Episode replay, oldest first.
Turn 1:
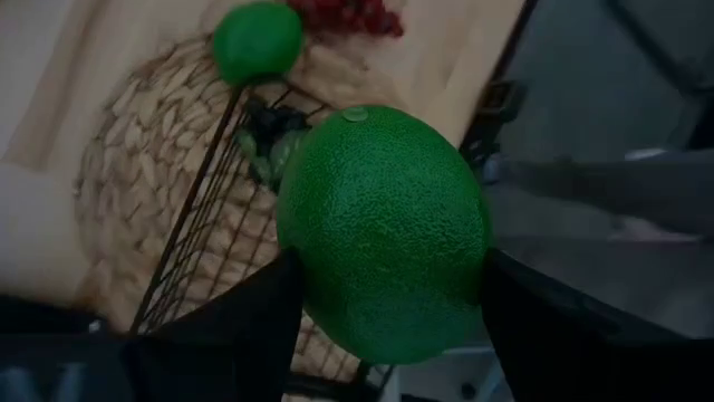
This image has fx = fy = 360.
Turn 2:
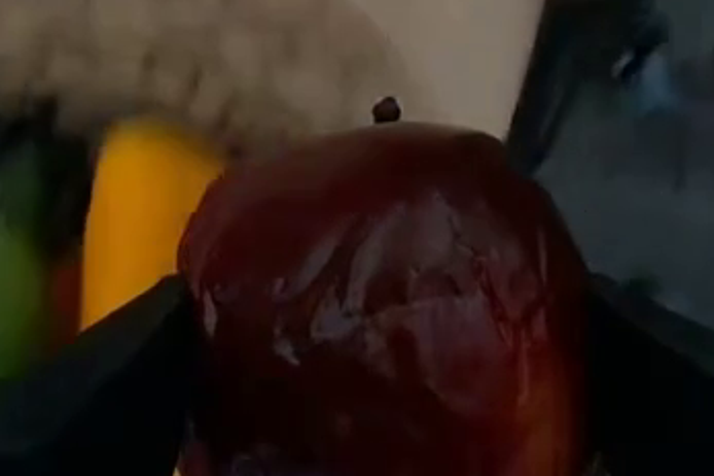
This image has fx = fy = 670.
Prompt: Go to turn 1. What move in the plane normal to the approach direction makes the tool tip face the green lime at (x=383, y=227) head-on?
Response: left: 4 millimetres, up: 18 millimetres

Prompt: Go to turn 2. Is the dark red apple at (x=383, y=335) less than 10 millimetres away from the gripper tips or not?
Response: no

